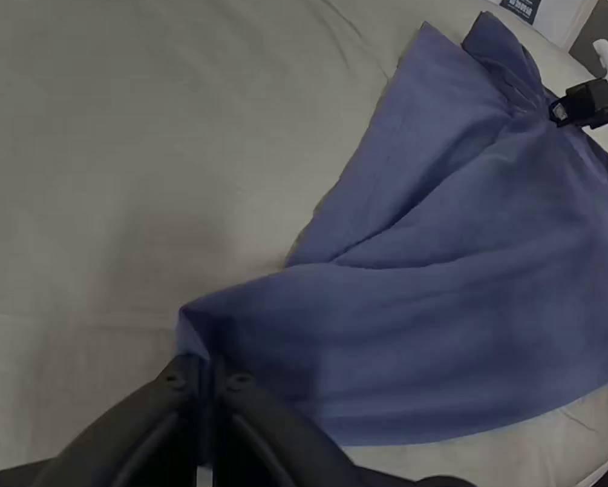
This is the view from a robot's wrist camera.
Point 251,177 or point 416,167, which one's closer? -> point 251,177
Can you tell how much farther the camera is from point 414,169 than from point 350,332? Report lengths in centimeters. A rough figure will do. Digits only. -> 6
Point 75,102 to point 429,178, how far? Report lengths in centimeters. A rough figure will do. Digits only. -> 23
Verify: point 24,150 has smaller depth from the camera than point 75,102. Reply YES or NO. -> YES
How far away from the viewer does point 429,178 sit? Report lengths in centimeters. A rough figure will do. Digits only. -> 22
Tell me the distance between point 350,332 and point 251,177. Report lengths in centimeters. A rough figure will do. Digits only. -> 9
